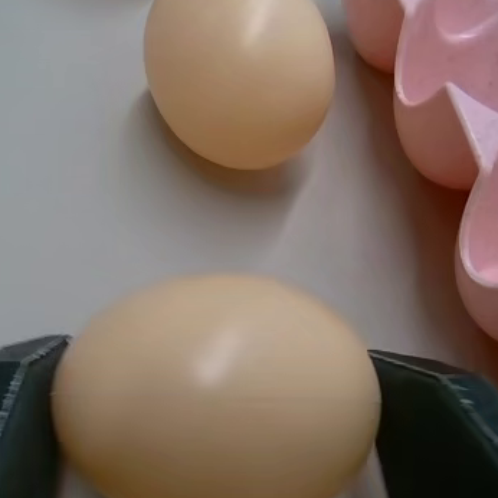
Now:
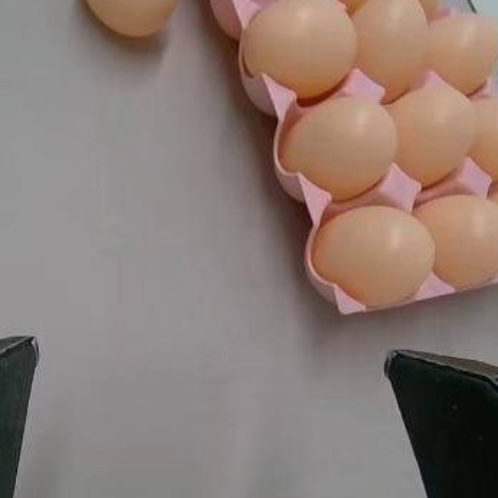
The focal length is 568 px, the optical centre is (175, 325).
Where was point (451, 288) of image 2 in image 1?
out of view
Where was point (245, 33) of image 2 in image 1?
[488, 181]
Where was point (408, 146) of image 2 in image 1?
out of view
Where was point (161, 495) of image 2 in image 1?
out of view
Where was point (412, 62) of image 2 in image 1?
out of view
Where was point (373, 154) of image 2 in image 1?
out of view
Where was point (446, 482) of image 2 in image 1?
on the gripper
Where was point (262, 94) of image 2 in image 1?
out of view
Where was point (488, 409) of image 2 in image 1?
on the gripper
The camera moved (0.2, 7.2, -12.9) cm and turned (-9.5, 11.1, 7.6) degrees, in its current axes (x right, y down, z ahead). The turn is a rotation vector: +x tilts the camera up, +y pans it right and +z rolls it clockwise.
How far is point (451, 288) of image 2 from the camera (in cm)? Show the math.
Same point in image 1: out of view, so can't triangulate
Depth by eye ≈ 22.7 cm
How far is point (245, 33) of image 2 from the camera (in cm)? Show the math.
Same point in image 1: (488, 181)
Lens distortion: small
Corrected for the turn = (488, 181) rotated by (9.5, -11.1, -7.6) degrees = (344, 59)
Disparity in x = 344 − 245 = 99 px
Pixels from centre = 344 − 175 = 169 px
Depth = (focal length × move right − pixels from centre × move ahead) / disparity = (568 × 0.2 − 169 × (-12.9)) / 99 = (113.6 − (-2180.1)) / 99 = 2293.7 / 99 = 23.2 cm
